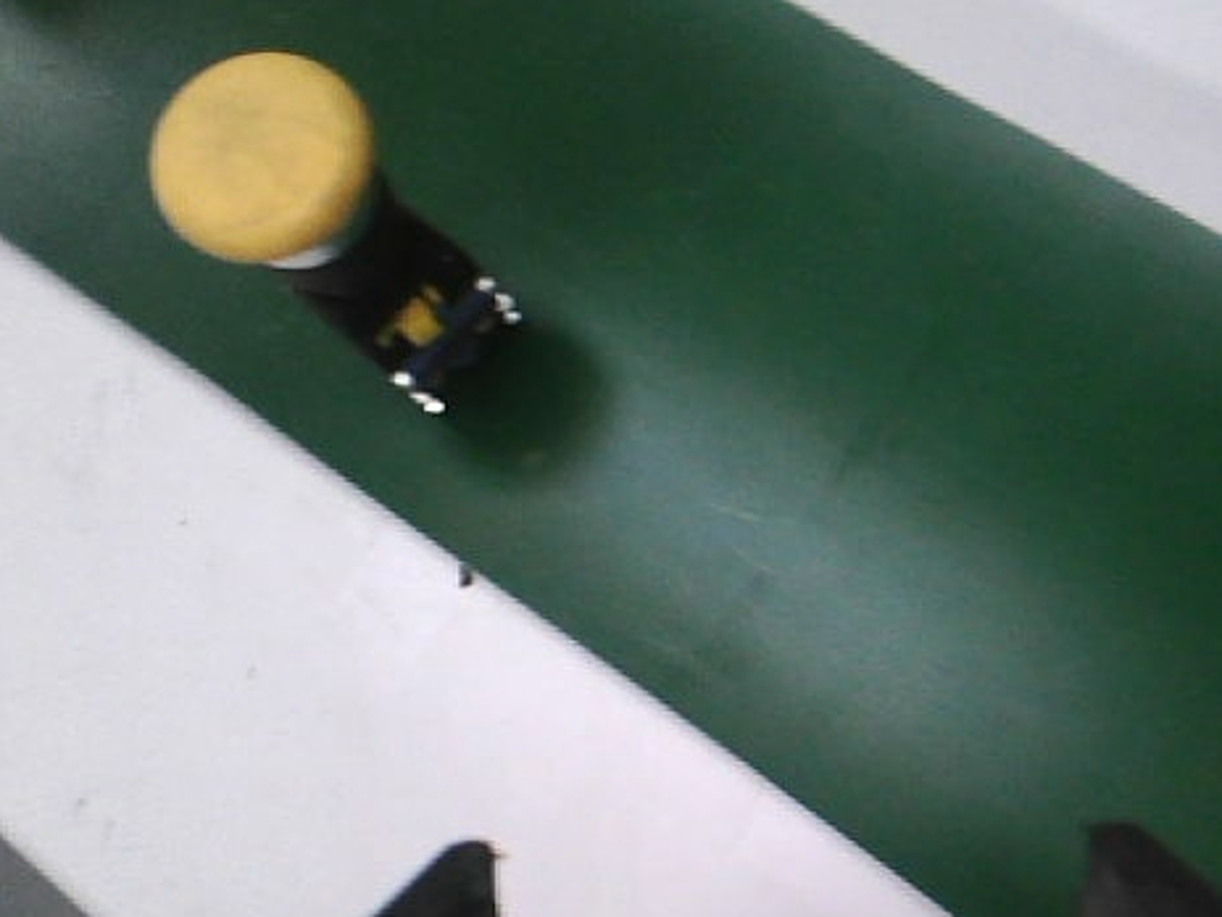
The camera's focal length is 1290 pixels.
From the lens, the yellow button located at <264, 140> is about 21 cm away.
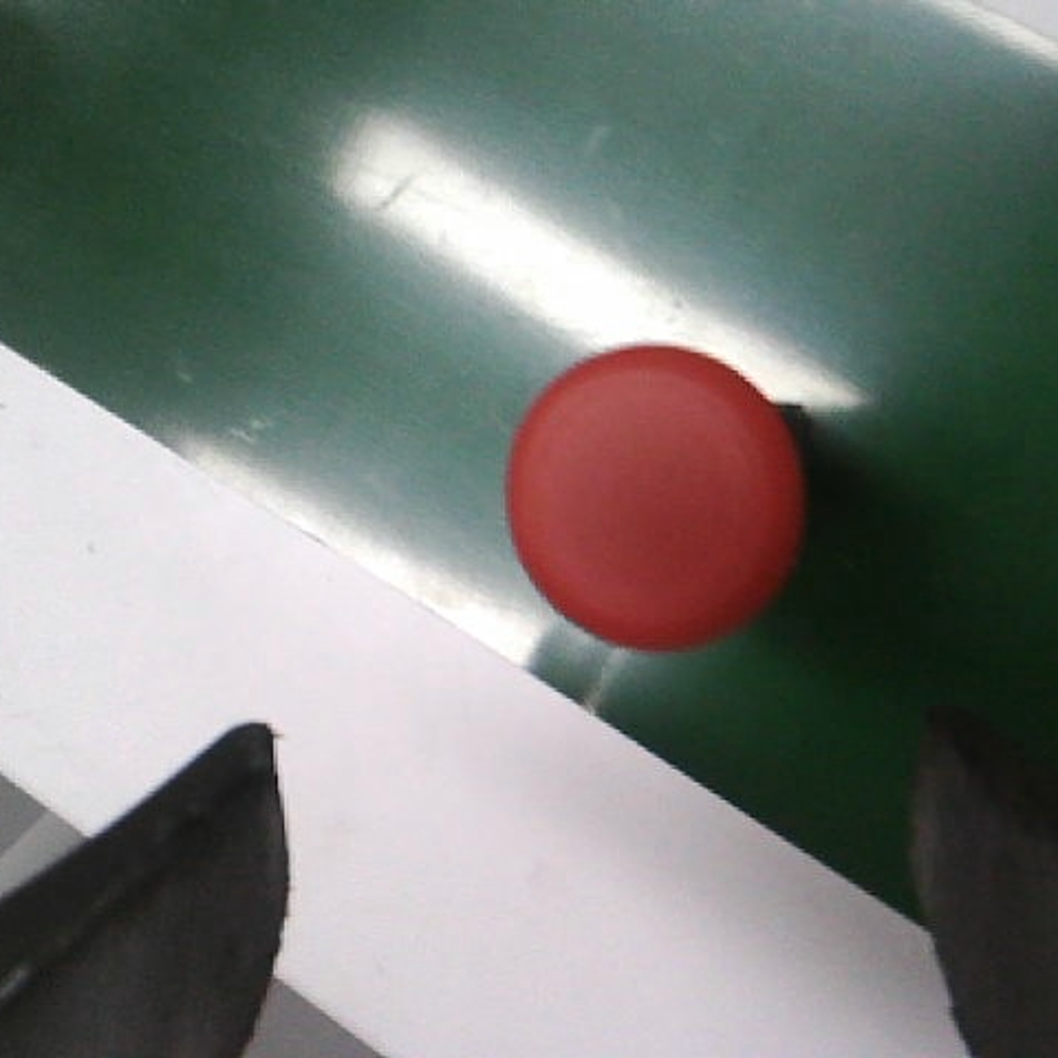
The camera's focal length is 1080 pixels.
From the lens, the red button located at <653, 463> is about 12 cm away.
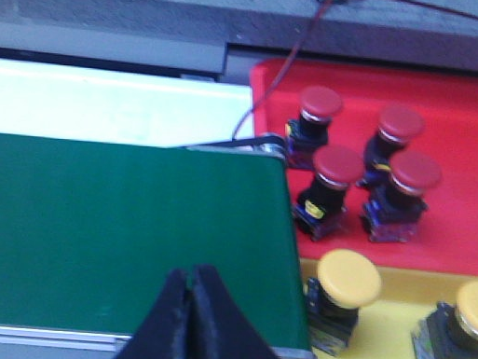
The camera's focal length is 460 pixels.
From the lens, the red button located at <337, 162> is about 34 cm away.
